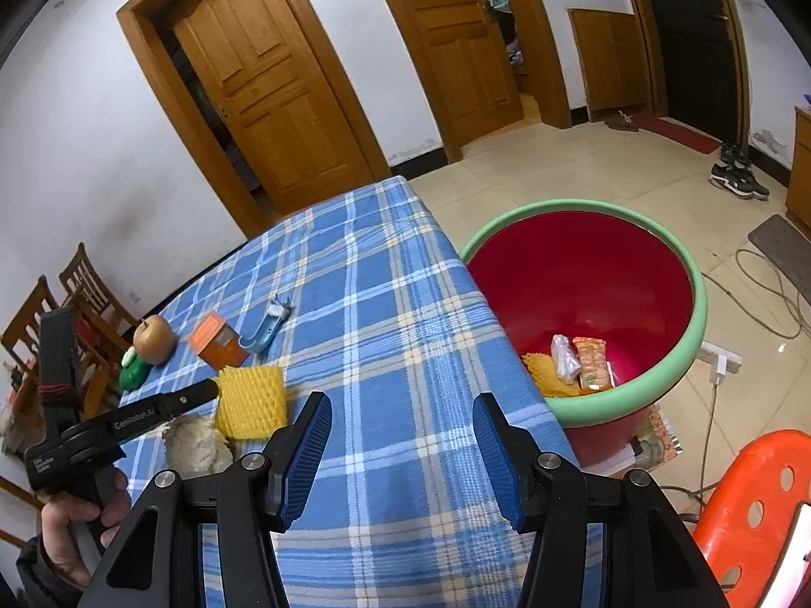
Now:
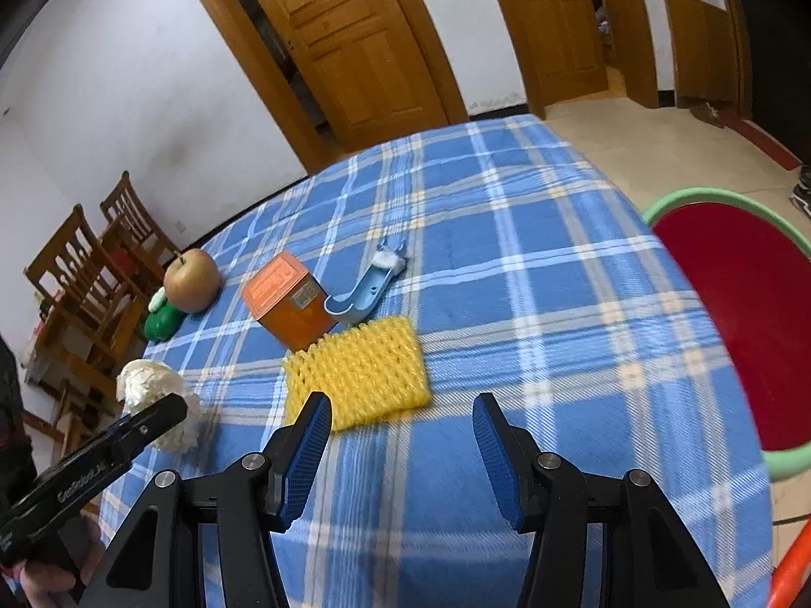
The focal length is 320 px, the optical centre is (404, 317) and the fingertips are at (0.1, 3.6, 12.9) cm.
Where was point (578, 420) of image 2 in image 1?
[373, 389]
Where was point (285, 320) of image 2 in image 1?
[215, 355]
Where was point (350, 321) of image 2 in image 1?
[255, 351]
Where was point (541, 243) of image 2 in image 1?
[371, 283]
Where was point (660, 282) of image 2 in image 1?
[447, 291]
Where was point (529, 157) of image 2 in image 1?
[381, 217]
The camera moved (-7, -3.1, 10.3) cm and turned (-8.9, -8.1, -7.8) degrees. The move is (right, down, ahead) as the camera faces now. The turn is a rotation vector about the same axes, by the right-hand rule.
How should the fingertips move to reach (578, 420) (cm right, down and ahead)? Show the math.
In image 1: (373, 389)
Lens distortion: too large to triangulate
Depth ≈ 11.9 cm
Right of the camera ≈ 7.5 cm
Down from the camera ≈ 4.5 cm
From the fingertips = (right, down, depth) - fingertips = (7.5, 4.5, 11.9) - (0.1, 3.6, 12.9) = (7.4, 0.9, -1.0) cm
Between the fingers? no
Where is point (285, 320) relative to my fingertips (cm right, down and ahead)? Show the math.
In image 1: (215, 355)
Lens distortion: too large to triangulate
Depth ≈ 18.4 cm
Right of the camera ≈ -7.2 cm
Down from the camera ≈ 0.2 cm
From the fingertips = (right, down, depth) - fingertips = (-7.2, 0.2, 18.4) - (0.1, 3.6, 12.9) = (-7.3, -3.4, 5.5) cm
Between the fingers? no
